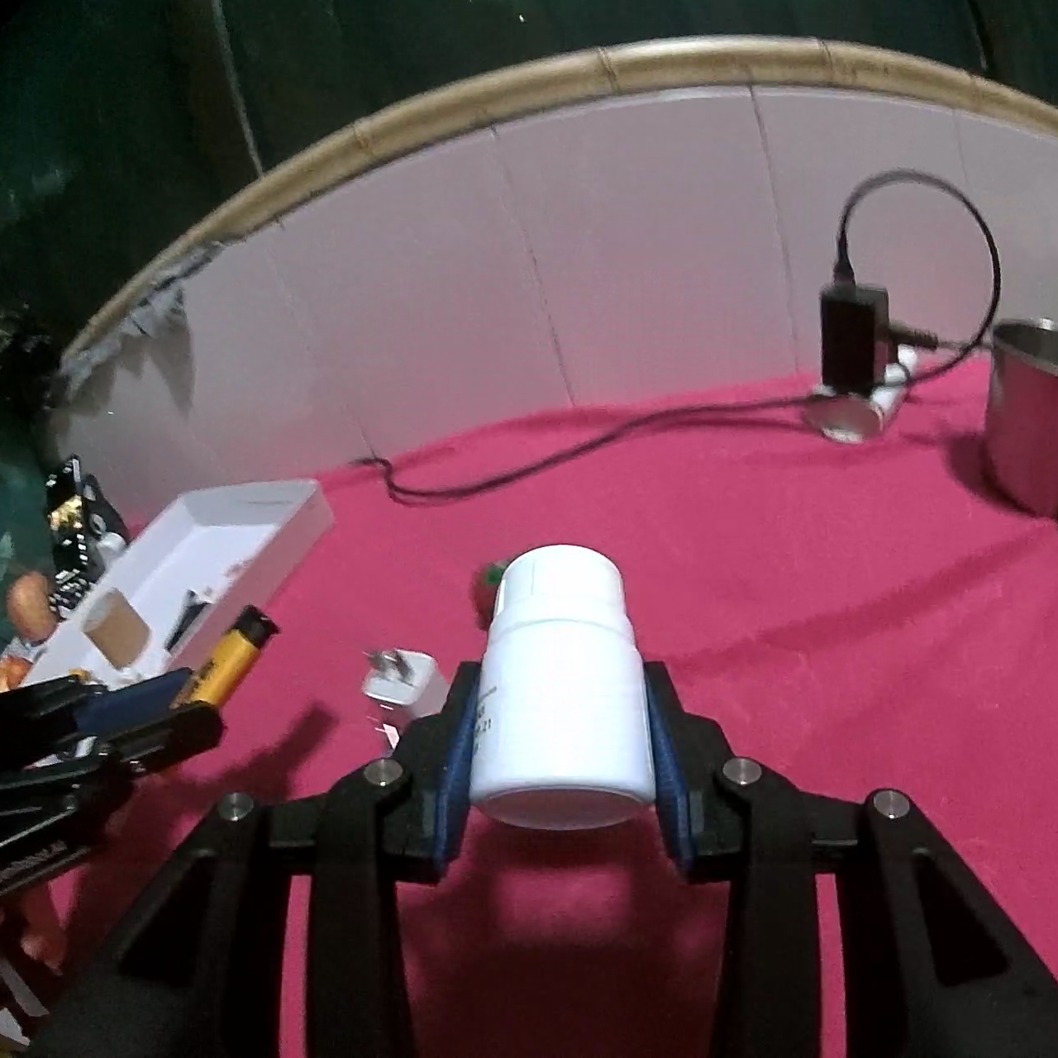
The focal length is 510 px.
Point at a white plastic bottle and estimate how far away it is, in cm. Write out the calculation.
Pixel: (559, 645)
Edge pixels: (479, 687), (645, 687)
Size in the image = 645 − 479 = 166 px
Actual size ≈ 3.4 cm
Depth = focal length × actual size / size in the image = 510 × 3.4 / 166 = 10.4 cm
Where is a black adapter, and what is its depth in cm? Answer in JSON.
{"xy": [852, 340], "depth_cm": 25.5}
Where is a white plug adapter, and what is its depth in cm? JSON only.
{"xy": [402, 687], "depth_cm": 19.6}
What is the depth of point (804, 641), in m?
0.193
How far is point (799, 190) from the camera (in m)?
0.288
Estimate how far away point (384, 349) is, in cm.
39.3
